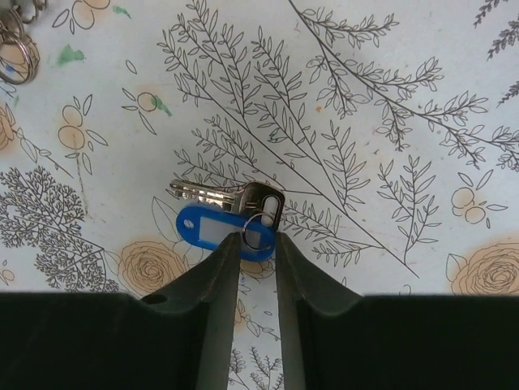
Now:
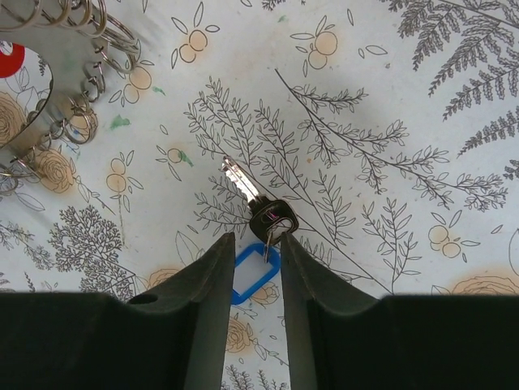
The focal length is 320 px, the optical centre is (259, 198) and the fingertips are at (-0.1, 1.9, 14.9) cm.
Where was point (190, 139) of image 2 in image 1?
[167, 80]
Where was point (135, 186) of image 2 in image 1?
[97, 141]
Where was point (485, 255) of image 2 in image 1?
[511, 220]
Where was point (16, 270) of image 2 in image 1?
out of view
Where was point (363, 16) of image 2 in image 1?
out of view
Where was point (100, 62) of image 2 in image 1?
out of view
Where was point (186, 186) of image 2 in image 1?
[164, 141]
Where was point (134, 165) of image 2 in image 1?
[93, 114]
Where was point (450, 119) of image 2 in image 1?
[496, 58]
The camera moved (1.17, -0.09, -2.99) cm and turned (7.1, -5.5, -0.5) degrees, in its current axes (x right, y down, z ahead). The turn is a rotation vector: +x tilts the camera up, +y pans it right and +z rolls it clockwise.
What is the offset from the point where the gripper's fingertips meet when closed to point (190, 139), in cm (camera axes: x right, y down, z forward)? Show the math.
Match in image 1: (167, 80)
Lens distortion: small
With the camera's turn undone = (167, 80) rotated by (-7.1, 5.5, 0.5) degrees = (203, 125)
Shift in y = 125 − 139 = -14 px
Pixels from centre = 125 − 198 = -73 px
Depth = (focal length × move down − pixels from centre × move ahead) ÷ shift = (320 × (-0.09) − (-73) × (-2.99)) ÷ (-14) = (-28.8 − 218.27) ÷ (-14) = -247.07 ÷ (-14) = 17.6 cm
Right of the camera = (x − centre x) × depth ÷ focal length = (190 − 259) × 17.6 ÷ 320 = -3.8 cm
Down from the camera = (y − centre y) × depth ÷ focal length = (139 − 198) × 17.6 ÷ 320 = -3.2 cm
From the fingertips = (right, down, depth) − fingertips = (-3.8, -3.2, 17.6) − (-0.1, 1.9, 14.9) = (-3.7, -5.1, 2.7) cm
Would closing now pinch that exact spot? no
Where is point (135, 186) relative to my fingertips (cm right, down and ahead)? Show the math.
Match in image 1: (97, 141)
Lens distortion: small
With the camera's turn undone = (97, 141) rotated by (-7.1, 5.5, 0.5) degrees = (136, 182)
Shift in y = 182 − 186 = -4 px, too small to triangulate
Depth ≈ 18.2 cm
Right of the camera = (x − centre x) × depth ÷ focal length = (135 − 259) × 18.2 ÷ 320 = -7.1 cm
Down from the camera = (y − centre y) × depth ÷ focal length = (186 − 198) × 18.2 ÷ 320 = -0.7 cm
From the fingertips = (right, down, depth) − fingertips = (-7.1, -0.7, 18.2) − (-0.1, 1.9, 14.9) = (-7.0, -2.6, 3.3) cm
Would closing now pinch that exact spot? no
